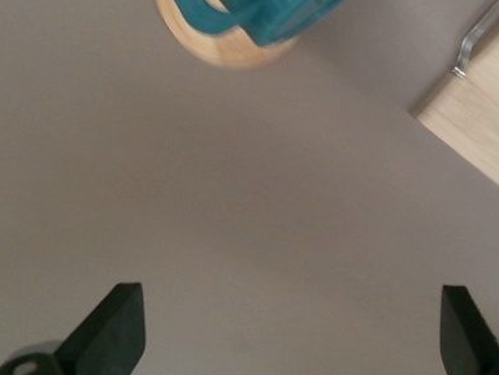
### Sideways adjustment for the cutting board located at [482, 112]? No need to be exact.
Right by 18 centimeters.

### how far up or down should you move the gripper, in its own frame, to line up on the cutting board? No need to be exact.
Up by 4 centimeters.

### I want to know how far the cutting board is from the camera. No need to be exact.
About 54 centimeters.

